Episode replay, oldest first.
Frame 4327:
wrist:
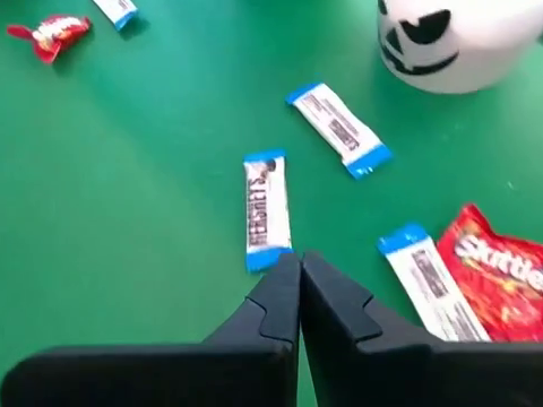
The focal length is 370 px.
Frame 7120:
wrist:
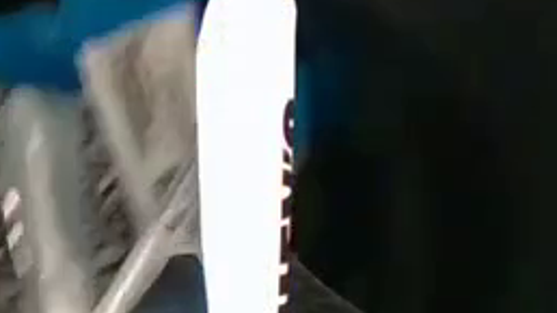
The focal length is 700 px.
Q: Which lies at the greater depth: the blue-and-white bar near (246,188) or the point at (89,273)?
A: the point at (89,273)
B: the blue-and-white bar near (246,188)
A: A
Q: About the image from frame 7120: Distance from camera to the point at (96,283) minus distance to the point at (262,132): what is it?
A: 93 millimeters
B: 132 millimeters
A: A
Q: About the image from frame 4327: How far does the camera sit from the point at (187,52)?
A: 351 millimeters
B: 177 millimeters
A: A
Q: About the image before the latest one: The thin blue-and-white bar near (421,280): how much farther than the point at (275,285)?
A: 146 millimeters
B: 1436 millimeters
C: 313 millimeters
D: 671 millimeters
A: A
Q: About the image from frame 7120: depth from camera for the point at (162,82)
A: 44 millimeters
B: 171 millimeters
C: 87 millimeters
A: B
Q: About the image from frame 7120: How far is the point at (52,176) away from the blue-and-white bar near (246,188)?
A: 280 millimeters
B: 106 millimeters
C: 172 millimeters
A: B
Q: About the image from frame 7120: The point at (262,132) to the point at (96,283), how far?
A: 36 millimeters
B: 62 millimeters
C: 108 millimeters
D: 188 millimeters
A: C
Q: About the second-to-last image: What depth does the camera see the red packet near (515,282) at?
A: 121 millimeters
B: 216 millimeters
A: B
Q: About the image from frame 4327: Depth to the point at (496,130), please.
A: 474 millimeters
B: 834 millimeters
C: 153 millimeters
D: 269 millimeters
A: D
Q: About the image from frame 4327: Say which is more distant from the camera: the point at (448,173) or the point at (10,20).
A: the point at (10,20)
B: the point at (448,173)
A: A
